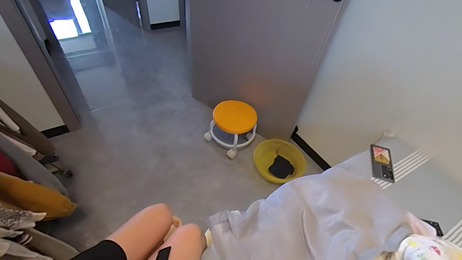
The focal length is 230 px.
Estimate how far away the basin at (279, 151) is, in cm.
138.0
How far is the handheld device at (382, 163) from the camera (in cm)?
88.3
